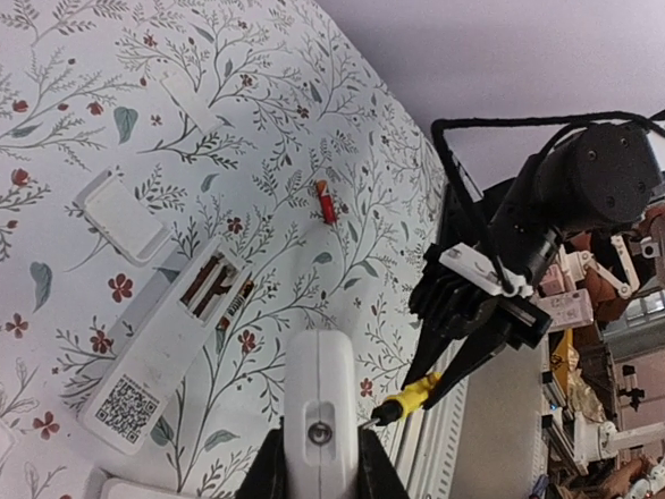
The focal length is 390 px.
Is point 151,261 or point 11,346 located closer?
point 11,346

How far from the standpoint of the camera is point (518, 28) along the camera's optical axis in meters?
0.526

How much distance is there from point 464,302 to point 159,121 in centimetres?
24.5

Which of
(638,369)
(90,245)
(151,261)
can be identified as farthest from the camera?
(638,369)

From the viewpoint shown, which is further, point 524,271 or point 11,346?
point 524,271

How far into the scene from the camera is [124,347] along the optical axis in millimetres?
196

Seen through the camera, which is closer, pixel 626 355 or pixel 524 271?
pixel 524 271

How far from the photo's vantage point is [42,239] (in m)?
0.178

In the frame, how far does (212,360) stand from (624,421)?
4107 mm

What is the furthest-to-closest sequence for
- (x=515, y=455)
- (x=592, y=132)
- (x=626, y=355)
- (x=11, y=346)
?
(x=626, y=355) > (x=515, y=455) > (x=592, y=132) > (x=11, y=346)

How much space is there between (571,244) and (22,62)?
1581mm

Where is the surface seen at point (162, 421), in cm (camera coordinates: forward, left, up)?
(19.8, 9.9, -10.2)

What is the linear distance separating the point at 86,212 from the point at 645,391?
407.8 centimetres

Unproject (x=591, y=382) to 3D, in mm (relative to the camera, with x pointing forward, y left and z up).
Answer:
(2669, -2218, -1131)

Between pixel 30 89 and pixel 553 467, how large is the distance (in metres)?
1.159

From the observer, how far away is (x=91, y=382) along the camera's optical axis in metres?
0.175

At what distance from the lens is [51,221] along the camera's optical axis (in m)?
0.185

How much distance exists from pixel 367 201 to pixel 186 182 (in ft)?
0.731

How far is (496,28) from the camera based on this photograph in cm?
53.7

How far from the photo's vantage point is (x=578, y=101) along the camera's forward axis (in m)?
0.591

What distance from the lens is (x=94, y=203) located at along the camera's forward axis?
207 mm

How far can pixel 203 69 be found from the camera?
313mm

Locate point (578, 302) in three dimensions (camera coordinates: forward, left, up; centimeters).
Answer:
(77.2, -57.1, -12.2)
